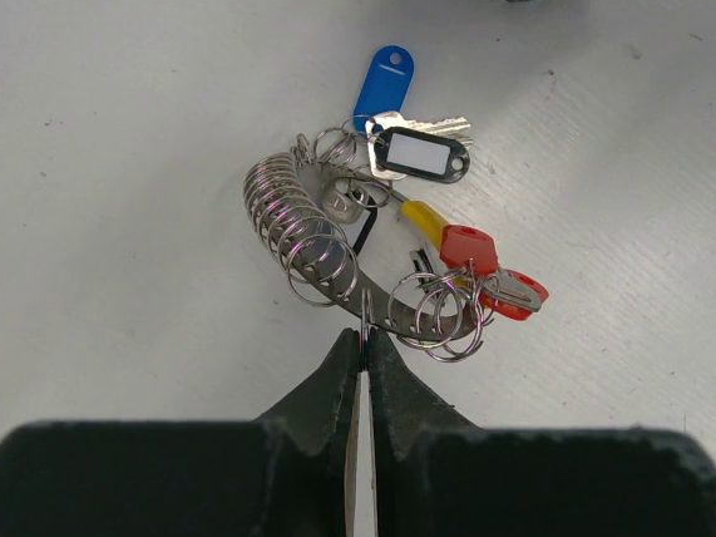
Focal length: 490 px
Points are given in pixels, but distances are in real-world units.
Prompt: What's the spatial distance between point (87, 314) and point (578, 511)? Roughly is fine. Don't use digits.
Response: twenty-nine centimetres

Prompt: Now determine: point (462, 526) or point (661, 299), which is farther from the camera?
Response: point (661, 299)

Prompt: Roughly how far is point (137, 526) from point (602, 315) in the actual scene? Roughly is fine. Don't use digits.
Response: twenty-six centimetres

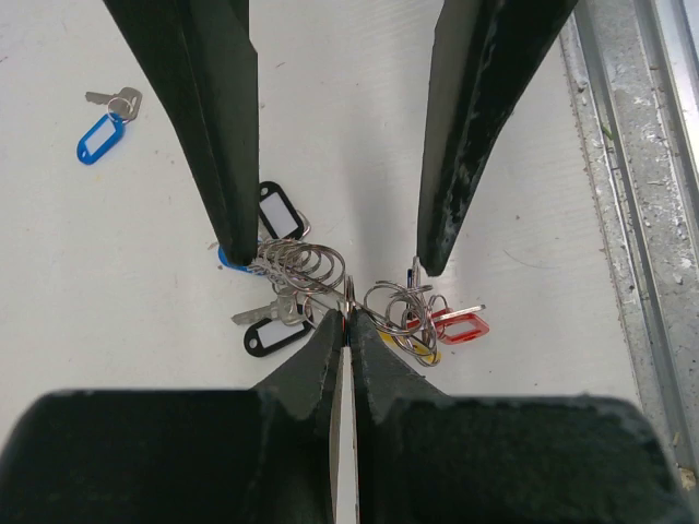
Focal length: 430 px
Prompt: What's the spatial distance between point (275, 178) and point (59, 194)? Roughly is fine. Don't use digits.
Response: nineteen centimetres

Prompt: Now determine: point (59, 194) or point (272, 143), which is farther from the camera?
Response: point (59, 194)

Prompt: Roughly how far is point (647, 228) from point (220, 373) in the actual scene? Roughly is fine. Don't use digits.
Response: twenty-seven centimetres

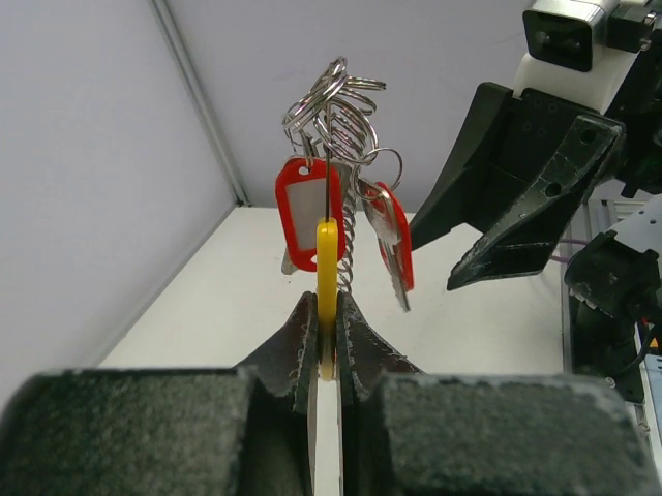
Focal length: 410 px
Prompt: What's the spatial distance between point (193, 101) and point (299, 70)? Roughly is fine. Don't use digits.
Response: twenty-six centimetres

Prompt: Now determine: point (248, 155) or point (299, 70), which is farther from the camera?
Response: point (248, 155)

Prompt: Roughly how far is point (446, 363) from point (619, 225) in the actual scene? Roughly is fine. Don't use digits.
Response: twenty-seven centimetres

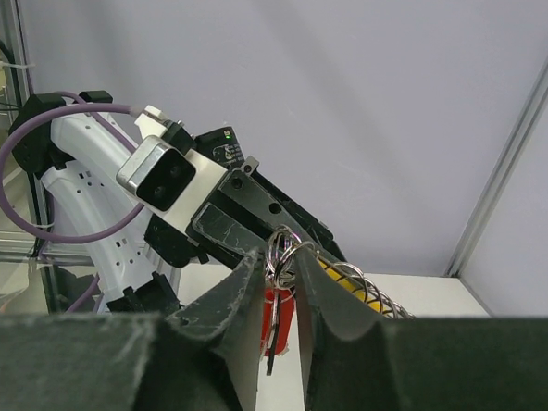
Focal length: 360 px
Prompt: What's the spatial distance between point (193, 105) and point (500, 132)? Roughly is fine. Don't use digits.
Response: sixty-eight centimetres

Prompt: Now determine: point (244, 304) or point (309, 231), which is farther from the camera?
Response: point (309, 231)

Prompt: Roughly how far is point (48, 5) from point (309, 231) in the actual scene? Roughly is fine. Don't use digits.
Response: sixty-three centimetres

